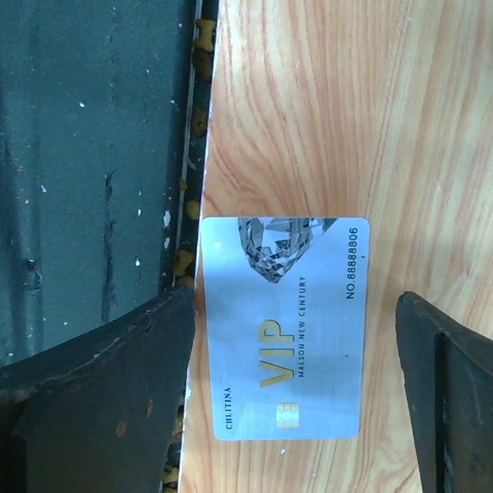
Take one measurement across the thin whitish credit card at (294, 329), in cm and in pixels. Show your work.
Physical size ~ 5.4 cm
Edges: (206, 329), (364, 329)
Apparent size = 364 - 206 = 158 px
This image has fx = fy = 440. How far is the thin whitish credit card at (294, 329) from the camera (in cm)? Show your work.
Depth = focal length * physical size / apparent size = 440 * 5.4 / 158 = 15.0 cm
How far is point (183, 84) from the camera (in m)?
0.13
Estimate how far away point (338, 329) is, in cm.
15.3
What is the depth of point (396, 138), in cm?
13.5
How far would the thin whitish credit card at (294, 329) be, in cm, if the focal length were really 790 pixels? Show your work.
Depth = focal length * physical size / apparent size = 790 * 5.4 / 158 = 27.0 cm
